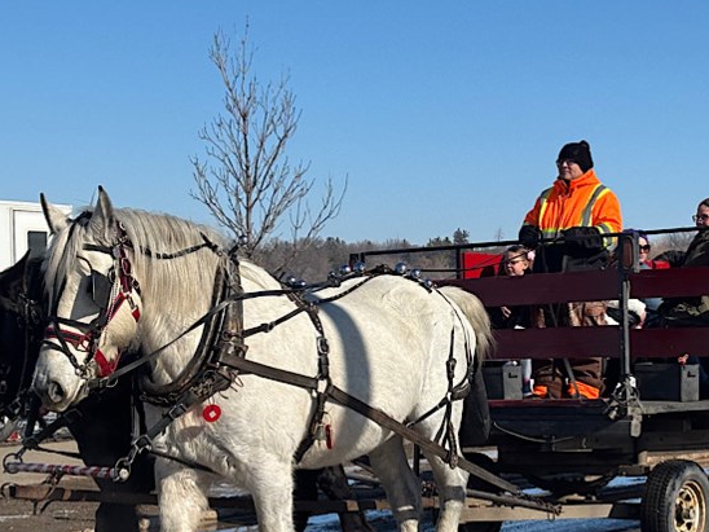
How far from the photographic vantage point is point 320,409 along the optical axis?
6755mm

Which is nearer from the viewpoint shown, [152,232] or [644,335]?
[152,232]

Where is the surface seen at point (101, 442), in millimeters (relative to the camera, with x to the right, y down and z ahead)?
(-1366, 953, 7545)

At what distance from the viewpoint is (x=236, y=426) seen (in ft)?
21.0

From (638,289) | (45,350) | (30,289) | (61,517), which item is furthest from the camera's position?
(61,517)

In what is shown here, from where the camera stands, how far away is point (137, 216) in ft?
21.4

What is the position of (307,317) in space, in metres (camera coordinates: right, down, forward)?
(-0.24, 0.26, 6.99)

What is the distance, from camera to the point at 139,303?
641 centimetres

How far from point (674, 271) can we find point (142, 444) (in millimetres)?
3821

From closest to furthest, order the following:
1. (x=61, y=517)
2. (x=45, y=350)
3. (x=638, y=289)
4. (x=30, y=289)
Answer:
(x=45, y=350)
(x=30, y=289)
(x=638, y=289)
(x=61, y=517)

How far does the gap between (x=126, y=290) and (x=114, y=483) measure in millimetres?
1486

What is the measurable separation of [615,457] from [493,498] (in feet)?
3.30

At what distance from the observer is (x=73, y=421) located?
750 centimetres

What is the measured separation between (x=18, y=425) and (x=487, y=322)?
2.87 meters

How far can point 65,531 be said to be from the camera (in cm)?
1143

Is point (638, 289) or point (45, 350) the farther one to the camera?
point (638, 289)

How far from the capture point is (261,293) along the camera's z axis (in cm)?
673

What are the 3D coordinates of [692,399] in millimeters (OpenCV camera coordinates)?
(2165, 853, 8707)

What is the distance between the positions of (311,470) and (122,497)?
179 cm

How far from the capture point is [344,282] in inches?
312

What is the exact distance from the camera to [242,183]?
70.8ft

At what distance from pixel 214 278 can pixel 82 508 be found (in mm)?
6925

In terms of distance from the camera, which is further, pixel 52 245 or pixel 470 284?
pixel 470 284
